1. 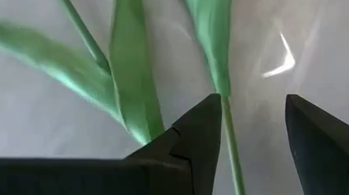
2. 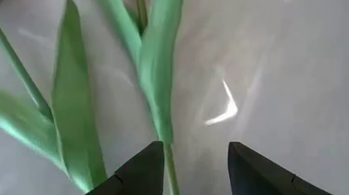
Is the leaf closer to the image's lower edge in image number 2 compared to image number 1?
yes
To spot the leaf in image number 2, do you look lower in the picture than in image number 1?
yes
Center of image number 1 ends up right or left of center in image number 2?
left
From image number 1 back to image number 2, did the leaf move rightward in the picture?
no
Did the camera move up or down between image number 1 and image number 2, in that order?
up
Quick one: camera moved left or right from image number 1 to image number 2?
right
